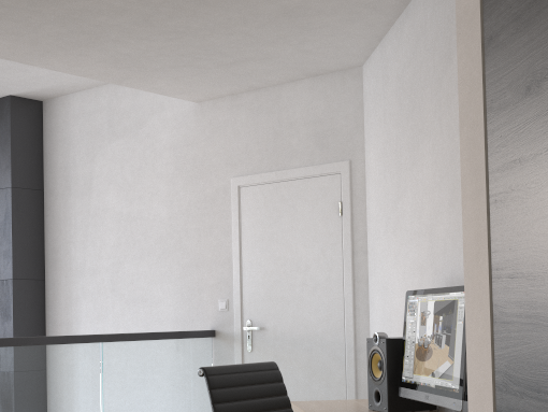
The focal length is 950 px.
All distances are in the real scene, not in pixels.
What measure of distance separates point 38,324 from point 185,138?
209cm

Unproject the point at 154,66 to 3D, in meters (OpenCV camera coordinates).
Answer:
(-0.72, -0.83, 5.79)

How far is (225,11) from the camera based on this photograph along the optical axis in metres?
4.81

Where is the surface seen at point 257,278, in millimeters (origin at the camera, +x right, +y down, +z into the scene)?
(-111, 480, 6321)

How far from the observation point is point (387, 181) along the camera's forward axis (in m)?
5.26

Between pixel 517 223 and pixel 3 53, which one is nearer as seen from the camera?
pixel 517 223

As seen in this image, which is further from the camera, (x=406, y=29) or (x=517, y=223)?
(x=406, y=29)

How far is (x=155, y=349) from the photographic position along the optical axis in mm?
6102

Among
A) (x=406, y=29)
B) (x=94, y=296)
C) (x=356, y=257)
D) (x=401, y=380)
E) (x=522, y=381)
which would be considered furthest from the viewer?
(x=94, y=296)

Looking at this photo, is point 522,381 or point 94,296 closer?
point 522,381

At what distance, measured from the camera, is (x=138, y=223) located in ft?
23.3

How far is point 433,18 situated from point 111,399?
9.87 feet

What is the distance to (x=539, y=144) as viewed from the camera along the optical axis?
1.52 meters

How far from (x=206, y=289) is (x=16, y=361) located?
1.68 metres

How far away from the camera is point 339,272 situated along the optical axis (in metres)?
5.91

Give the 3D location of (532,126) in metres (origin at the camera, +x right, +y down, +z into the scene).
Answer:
(0.41, -0.13, 1.55)

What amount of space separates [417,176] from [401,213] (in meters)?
0.37

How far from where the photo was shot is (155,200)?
6993mm

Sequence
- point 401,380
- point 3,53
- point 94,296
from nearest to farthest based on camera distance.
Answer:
point 401,380 → point 3,53 → point 94,296

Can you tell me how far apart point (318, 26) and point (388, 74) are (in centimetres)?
47

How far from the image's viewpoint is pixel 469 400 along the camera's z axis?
73.3 inches

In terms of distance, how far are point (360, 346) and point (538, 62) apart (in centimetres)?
438

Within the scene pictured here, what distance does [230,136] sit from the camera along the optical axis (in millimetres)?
6570
